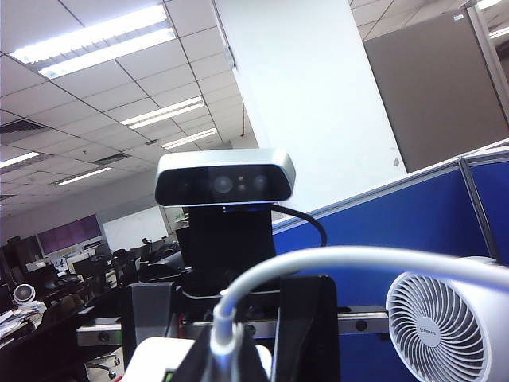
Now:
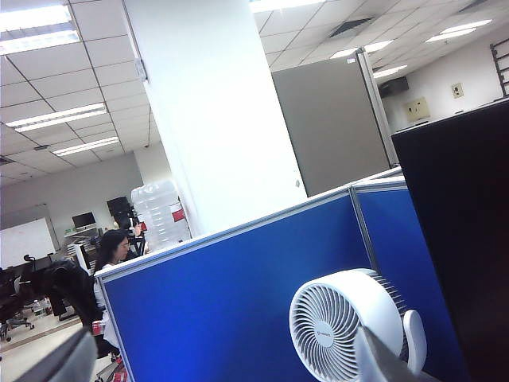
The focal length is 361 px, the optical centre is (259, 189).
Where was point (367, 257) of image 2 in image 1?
[484, 243]
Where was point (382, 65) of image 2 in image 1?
[498, 23]
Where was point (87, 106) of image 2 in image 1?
[187, 100]
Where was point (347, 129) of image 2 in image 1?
[456, 96]
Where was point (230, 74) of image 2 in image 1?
[318, 50]
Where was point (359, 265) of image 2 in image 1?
[474, 252]
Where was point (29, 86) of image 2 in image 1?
[137, 86]
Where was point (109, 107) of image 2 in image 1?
[206, 99]
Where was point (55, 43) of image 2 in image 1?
[155, 43]
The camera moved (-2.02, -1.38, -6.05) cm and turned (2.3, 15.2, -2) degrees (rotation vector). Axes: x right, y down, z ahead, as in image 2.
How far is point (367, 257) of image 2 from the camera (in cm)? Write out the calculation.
In image 1: (484, 243)
Lens distortion: small
With the camera's turn undone = (484, 243) rotated by (-2.3, -15.2, 2) degrees = (367, 256)
Shift in y = 256 - 257 = -1 px, too small to triangulate
Estimated depth ≈ 88.7 cm
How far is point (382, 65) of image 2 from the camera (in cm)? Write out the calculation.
In image 1: (498, 23)
Lens distortion: small
With the camera's turn undone = (498, 23) rotated by (-2.3, -15.2, 2) degrees = (380, 65)
Shift in x = 380 - 382 = -2 px, too small to triangulate
Estimated depth ≈ 561.3 cm
